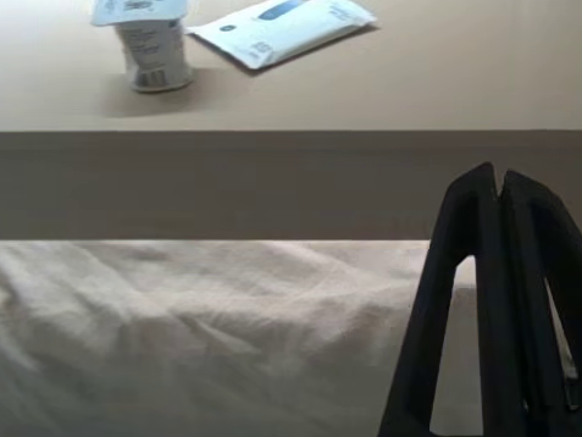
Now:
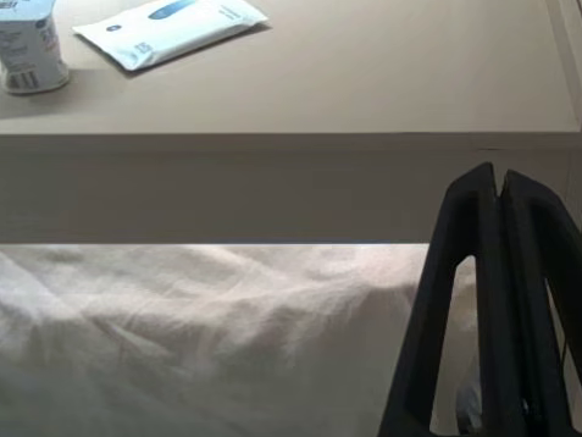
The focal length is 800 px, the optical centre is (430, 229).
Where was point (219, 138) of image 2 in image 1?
[350, 135]
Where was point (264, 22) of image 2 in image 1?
[373, 23]
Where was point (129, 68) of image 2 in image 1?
[252, 67]
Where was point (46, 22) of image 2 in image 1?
[178, 21]
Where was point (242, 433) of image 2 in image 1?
[325, 430]
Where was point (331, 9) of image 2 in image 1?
[435, 10]
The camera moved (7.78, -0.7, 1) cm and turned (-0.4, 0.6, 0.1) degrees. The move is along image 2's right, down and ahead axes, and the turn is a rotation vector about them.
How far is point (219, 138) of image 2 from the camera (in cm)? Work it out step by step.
In image 1: (350, 135)
Lens distortion: small
With the camera's turn undone = (350, 135) rotated by (0.4, -0.6, -0.1) degrees = (341, 129)
Disparity in x = 341 - 219 = 122 px
Pixels from centre = 341 - 430 = -89 px
Depth = (focal length · move right - pixels from centre · move ahead) / disparity = (800 · 7.78 - (-89) · 1) / 122 = (6224 - (-89)) / 122 = 6313 / 122 = 51.7 cm
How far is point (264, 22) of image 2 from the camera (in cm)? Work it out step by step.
In image 1: (373, 23)
Lens distortion: small
With the camera's turn undone = (373, 23) rotated by (0.4, -0.6, -0.1) degrees = (364, 17)
Disparity in x = 364 - 264 = 100 px
Pixels from centre = 364 - 430 = -66 px
Depth = (focal length · move right - pixels from centre · move ahead) / disparity = (800 · 7.78 - (-66) · 1) / 100 = (6224 - (-66)) / 100 = 6290 / 100 = 62.9 cm
